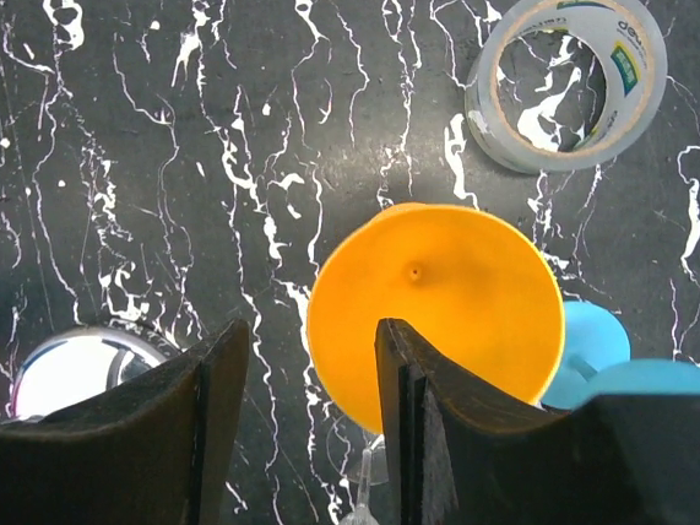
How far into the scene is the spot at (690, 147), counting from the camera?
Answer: Roughly 295 mm from the viewpoint.
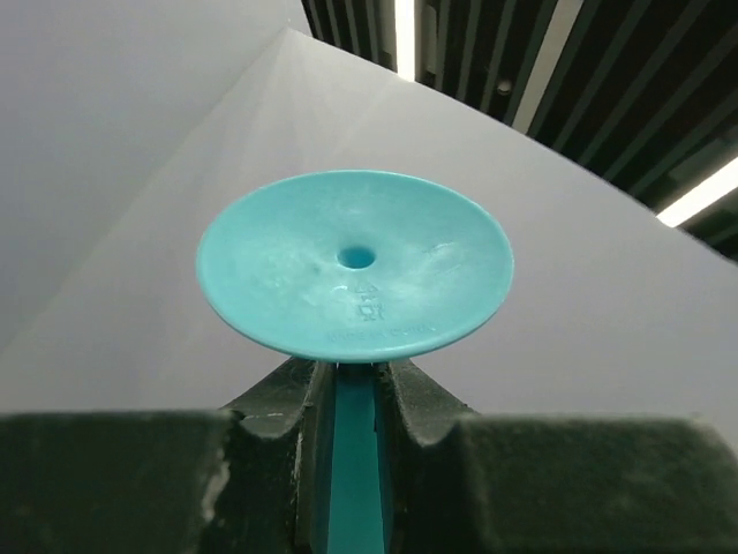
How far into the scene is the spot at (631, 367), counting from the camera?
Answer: Roughly 549 mm from the viewpoint.
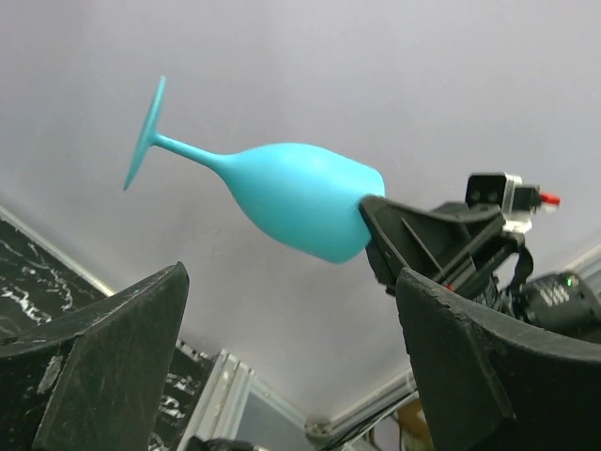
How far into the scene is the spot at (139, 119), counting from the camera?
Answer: Roughly 567 mm from the viewpoint.
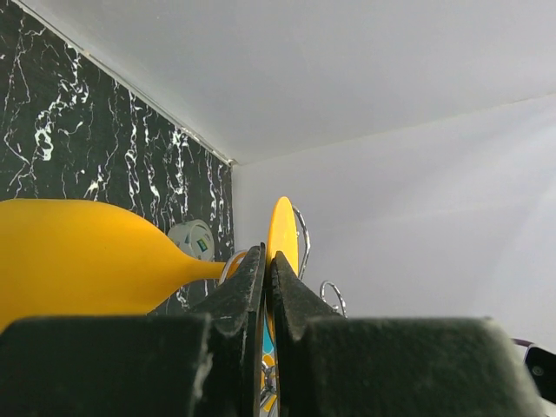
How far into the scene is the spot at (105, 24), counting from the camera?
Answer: Roughly 517 mm from the viewpoint.
